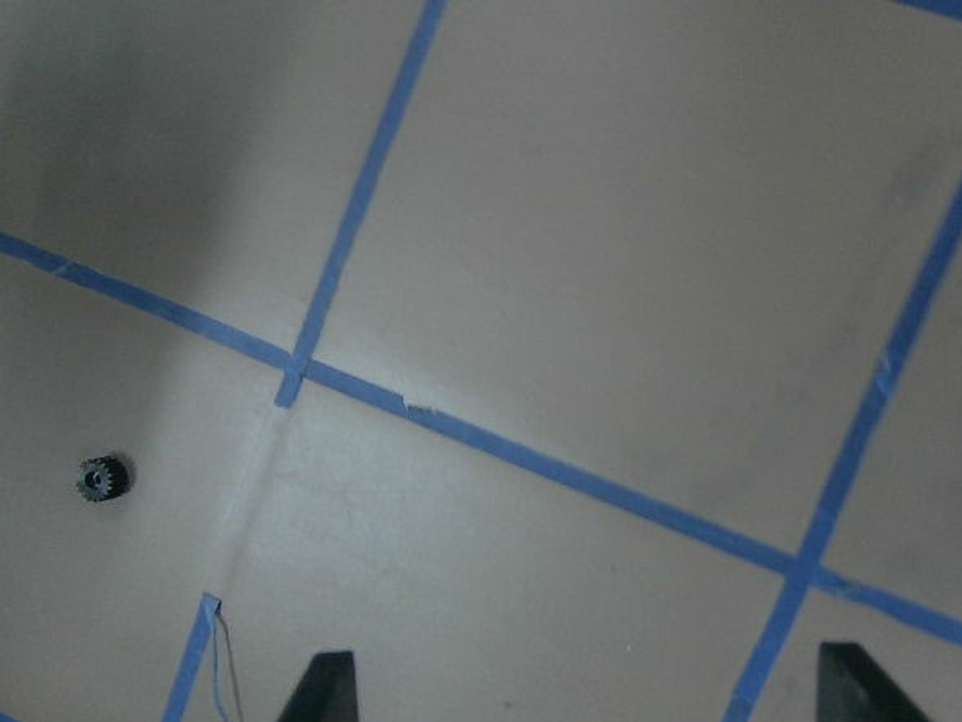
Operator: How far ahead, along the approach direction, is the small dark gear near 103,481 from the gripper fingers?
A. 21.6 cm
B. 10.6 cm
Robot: A
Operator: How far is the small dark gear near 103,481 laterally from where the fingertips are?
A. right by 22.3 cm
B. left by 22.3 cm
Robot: B
